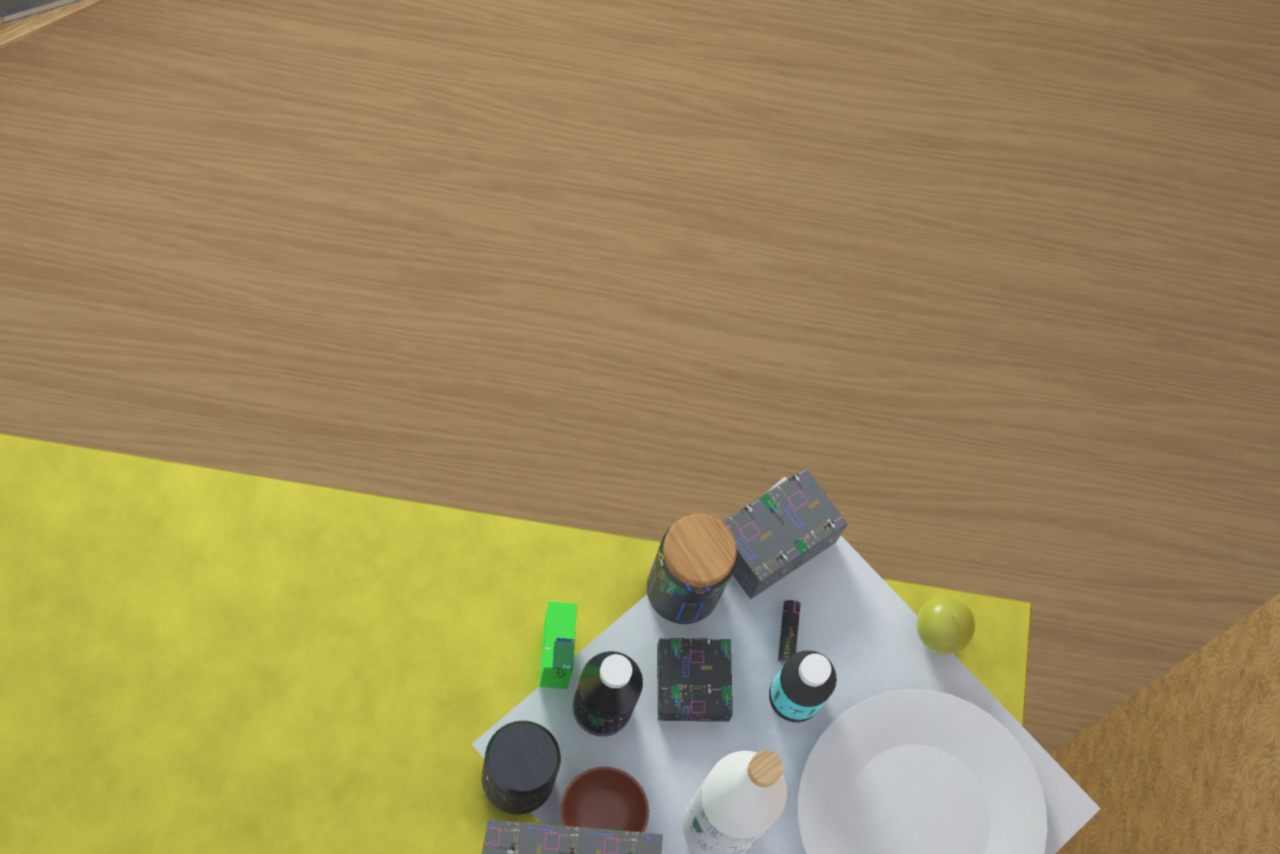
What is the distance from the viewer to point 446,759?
6.738ft

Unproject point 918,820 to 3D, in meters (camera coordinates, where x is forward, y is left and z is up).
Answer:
(2.077, -0.287, -0.406)

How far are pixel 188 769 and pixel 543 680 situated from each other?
0.367 m

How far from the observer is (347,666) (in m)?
2.077

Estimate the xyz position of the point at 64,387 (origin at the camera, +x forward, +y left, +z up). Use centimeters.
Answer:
(312.6, 89.4, 6.1)

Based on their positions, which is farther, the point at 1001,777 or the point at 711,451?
the point at 711,451

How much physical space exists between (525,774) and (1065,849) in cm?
102.1

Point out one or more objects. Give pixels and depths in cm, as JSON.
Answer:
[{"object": "jar", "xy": [691, 569], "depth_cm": 199.7}, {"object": "bottle", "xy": [736, 803], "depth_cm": 184.6}]

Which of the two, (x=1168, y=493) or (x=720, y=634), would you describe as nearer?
(x=720, y=634)

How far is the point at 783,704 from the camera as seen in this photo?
2065 millimetres

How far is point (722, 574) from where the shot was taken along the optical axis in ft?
6.556

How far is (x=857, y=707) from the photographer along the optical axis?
6.879ft

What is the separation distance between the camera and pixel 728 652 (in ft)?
6.870

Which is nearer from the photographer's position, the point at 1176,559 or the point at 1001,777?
the point at 1001,777

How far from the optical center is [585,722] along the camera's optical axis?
6.719ft

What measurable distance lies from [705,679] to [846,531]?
1.127 metres

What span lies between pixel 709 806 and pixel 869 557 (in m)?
1.325

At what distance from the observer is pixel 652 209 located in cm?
334.2
